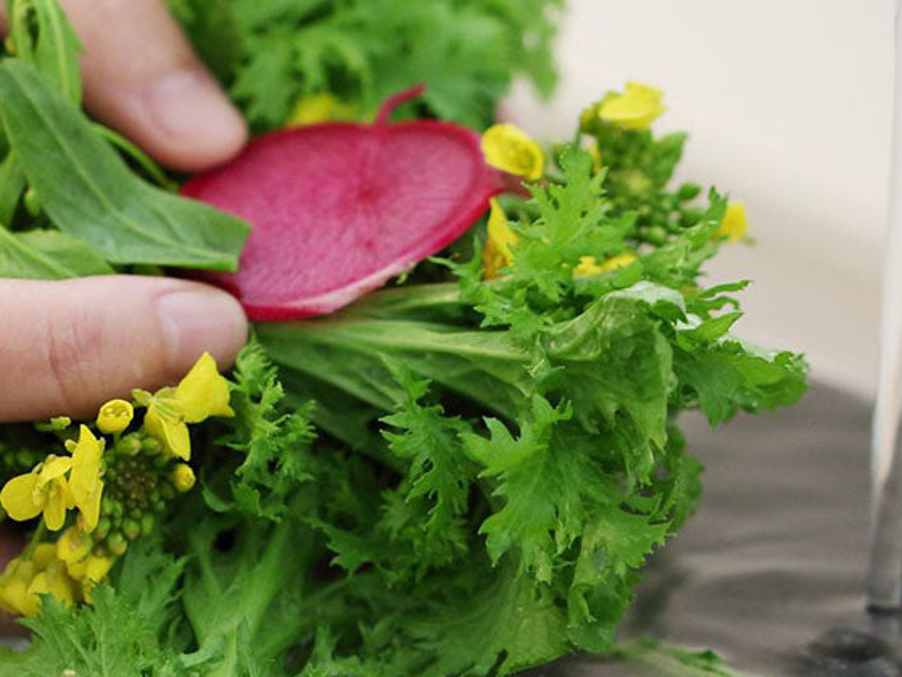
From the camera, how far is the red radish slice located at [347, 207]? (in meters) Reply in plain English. From where the picture was taken, the red radish slice located at [347, 207] is about 0.460 m away.
